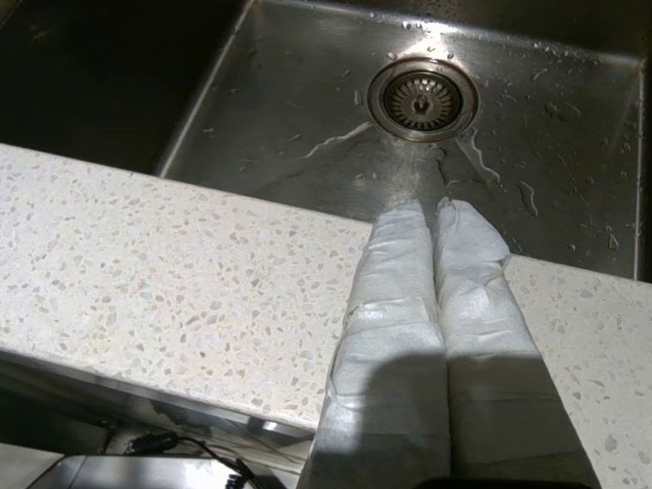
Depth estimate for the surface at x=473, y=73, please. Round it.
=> Roughly 61 cm from the viewpoint.
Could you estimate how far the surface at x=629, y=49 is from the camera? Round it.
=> The surface at x=629, y=49 sits about 59 cm away.
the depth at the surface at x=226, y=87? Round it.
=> Estimated at 64 cm.
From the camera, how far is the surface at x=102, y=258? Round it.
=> It's 27 cm away.
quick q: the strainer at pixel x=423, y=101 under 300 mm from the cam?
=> nope
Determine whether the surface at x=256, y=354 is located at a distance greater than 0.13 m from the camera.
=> yep
